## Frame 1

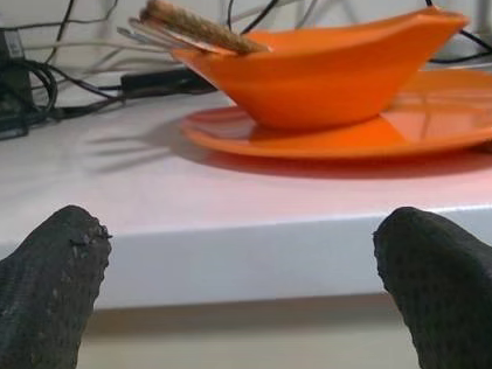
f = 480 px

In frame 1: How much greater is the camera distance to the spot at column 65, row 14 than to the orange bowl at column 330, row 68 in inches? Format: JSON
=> {"estimate_in": 16.5}
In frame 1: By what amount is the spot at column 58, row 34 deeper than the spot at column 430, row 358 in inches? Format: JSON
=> {"estimate_in": 23.8}
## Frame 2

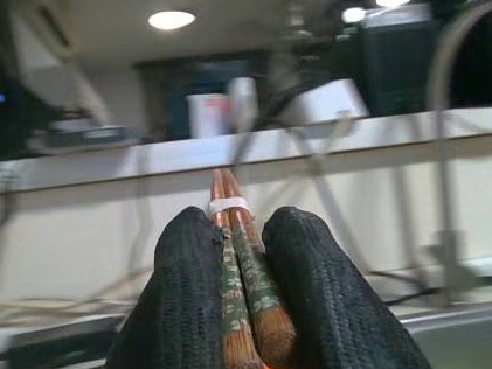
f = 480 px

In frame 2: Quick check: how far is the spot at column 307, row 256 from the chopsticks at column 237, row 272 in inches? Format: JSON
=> {"estimate_in": 0.6}
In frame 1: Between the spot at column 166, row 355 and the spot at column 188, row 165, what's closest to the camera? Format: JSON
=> {"estimate": "spot at column 166, row 355"}
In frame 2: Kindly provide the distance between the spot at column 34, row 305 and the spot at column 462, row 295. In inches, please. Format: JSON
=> {"estimate_in": 20.2}
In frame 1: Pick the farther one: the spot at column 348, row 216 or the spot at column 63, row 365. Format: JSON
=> {"estimate": "spot at column 348, row 216"}
